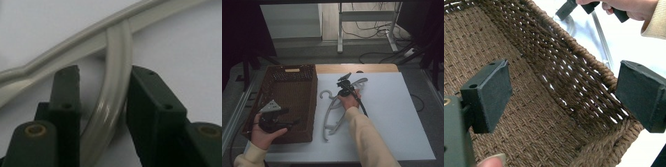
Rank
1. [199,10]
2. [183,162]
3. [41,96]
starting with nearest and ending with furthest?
[183,162] < [41,96] < [199,10]

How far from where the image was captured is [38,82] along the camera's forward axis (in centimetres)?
9.5

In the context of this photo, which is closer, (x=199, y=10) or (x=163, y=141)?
(x=163, y=141)

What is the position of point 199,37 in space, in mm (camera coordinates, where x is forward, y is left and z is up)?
(118, -37, 20)

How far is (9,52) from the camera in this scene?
10.9 centimetres

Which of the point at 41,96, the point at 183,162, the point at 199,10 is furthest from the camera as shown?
the point at 199,10

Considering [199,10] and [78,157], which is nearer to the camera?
[78,157]

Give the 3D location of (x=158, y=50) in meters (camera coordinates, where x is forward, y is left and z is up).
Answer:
(0.116, -0.020, 0.014)

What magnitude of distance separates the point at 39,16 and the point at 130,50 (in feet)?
0.15

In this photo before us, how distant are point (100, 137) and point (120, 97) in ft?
0.05

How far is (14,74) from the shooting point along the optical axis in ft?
0.32

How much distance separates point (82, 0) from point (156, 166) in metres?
0.07

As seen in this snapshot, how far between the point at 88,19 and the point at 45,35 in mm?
20

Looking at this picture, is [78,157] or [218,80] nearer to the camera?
[78,157]

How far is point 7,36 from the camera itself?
0.11m

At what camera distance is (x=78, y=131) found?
0.07 m

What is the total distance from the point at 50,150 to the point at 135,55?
0.07 m

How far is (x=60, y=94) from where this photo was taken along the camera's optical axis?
7.5cm

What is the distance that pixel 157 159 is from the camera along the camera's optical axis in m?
0.07

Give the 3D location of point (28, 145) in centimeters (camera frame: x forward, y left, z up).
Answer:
(6.0, 1.9, -1.4)

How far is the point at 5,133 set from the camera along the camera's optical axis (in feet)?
0.34

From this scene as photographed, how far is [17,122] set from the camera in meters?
0.10

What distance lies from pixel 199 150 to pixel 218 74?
6.3cm
